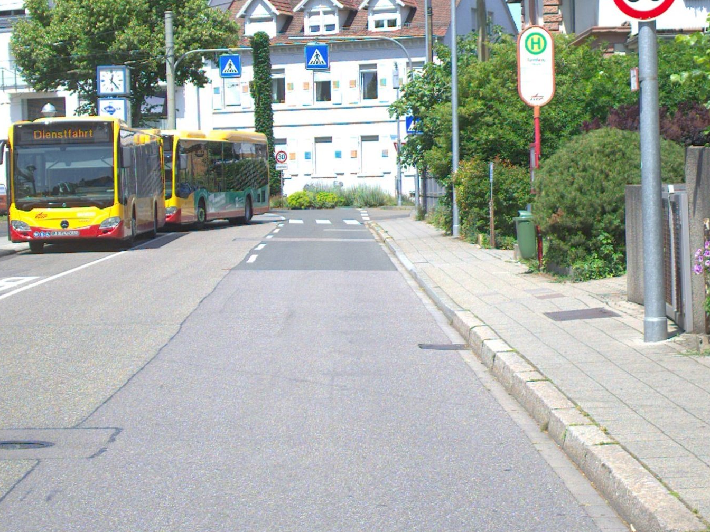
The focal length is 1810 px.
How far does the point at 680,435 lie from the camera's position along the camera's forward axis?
10.5m

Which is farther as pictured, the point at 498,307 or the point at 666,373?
the point at 498,307

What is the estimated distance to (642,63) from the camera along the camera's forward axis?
41245 millimetres

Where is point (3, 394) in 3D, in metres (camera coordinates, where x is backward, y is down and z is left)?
(-13.80, 0.98, 2.68)

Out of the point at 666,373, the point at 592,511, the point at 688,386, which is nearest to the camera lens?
the point at 592,511

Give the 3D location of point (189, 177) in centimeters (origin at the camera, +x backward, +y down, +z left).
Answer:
(-5332, -259, 488)

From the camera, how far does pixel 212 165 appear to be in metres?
58.6

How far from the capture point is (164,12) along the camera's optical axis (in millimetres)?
71562

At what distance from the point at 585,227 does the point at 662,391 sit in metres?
11.7

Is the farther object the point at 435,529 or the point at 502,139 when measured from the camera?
the point at 502,139

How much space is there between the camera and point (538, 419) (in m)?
12.5

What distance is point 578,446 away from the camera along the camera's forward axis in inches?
422

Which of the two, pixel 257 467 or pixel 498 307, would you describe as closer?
pixel 257 467

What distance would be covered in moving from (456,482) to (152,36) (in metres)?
61.3

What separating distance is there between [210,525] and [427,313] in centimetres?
1424

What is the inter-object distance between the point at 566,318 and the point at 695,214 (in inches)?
139

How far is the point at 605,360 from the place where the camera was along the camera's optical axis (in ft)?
48.4

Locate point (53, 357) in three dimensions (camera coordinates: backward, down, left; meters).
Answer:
(-16.73, 0.84, 2.79)

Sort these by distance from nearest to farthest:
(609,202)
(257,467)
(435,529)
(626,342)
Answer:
(435,529) < (257,467) < (626,342) < (609,202)

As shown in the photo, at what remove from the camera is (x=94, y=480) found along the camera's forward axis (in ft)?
31.5

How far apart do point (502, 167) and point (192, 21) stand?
117ft

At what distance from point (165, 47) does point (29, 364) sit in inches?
2186

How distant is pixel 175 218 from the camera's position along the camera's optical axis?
49.3m
